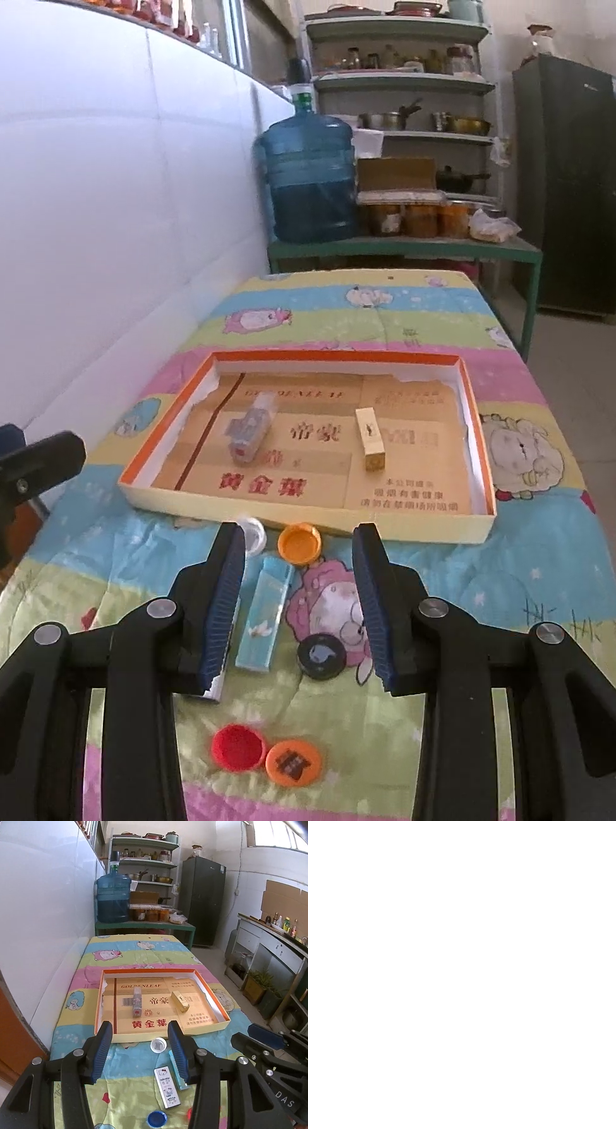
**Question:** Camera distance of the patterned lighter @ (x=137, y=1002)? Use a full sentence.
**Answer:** From the lens, the patterned lighter @ (x=137, y=1002) is about 13.0 in away.

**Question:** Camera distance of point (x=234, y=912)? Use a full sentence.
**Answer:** From the lens, point (x=234, y=912) is about 75.6 in away.

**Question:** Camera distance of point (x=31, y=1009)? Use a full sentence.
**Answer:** From the lens, point (x=31, y=1009) is about 7.1 in away.

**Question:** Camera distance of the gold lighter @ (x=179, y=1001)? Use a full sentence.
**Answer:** From the lens, the gold lighter @ (x=179, y=1001) is about 14.0 in away.

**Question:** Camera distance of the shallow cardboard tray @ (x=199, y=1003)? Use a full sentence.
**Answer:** From the lens, the shallow cardboard tray @ (x=199, y=1003) is about 15.0 in away.

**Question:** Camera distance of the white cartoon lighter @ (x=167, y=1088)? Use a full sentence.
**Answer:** From the lens, the white cartoon lighter @ (x=167, y=1088) is about 7.3 in away.

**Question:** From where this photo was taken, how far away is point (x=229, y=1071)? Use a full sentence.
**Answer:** Seen from the camera, point (x=229, y=1071) lies at a depth of 2.4 in.

